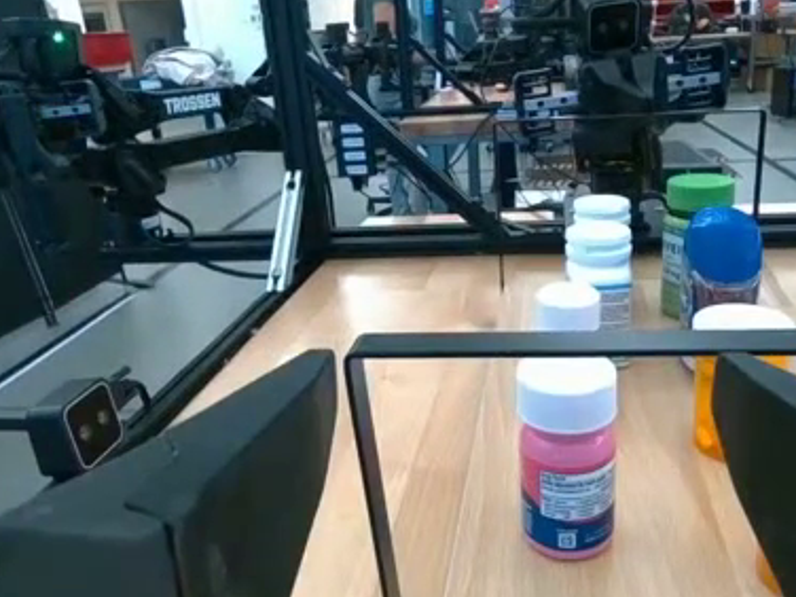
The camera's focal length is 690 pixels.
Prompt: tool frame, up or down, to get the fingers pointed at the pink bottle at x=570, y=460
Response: Shift down.

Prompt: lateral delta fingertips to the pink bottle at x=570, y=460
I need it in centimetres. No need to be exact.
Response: Close to 3 centimetres to the right.

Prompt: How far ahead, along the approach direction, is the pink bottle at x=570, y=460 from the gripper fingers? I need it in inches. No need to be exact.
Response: About 5 inches.

